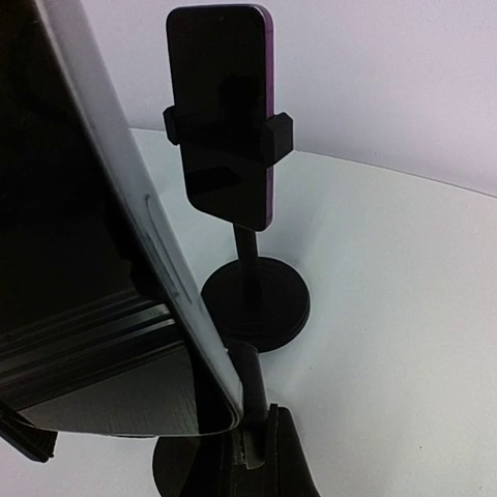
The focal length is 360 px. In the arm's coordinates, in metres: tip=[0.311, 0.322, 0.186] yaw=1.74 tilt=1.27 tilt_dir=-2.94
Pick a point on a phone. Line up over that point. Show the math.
Phone: pixel (221, 44)
Spot straight below the gripper: (240, 430)
Gap right in the picture ≈ -0.002 m
Gap up in the picture ≈ 0.169 m
Picture right, in the arm's axes = (cos(yaw), sin(yaw)) = (cos(1.74), sin(1.74)) = (-0.168, 0.986)
Picture up, in the arm's axes = (-sin(yaw), cos(yaw)) = (-0.986, -0.168)
Move = gap right × picture right + gap up × picture up = -0.002 × (-0.168, 0.986) + 0.169 × (-0.986, -0.168) = (-0.166, -0.030) m
Goal = tip + move = (0.311, 0.322) + (-0.166, -0.030) = (0.145, 0.292) m
Length of the move = √((-0.166)² + (-0.030)²) = 0.169 m
Lined up before the move (within 0.02 m)? 0.169 ≥ 0.02, so no
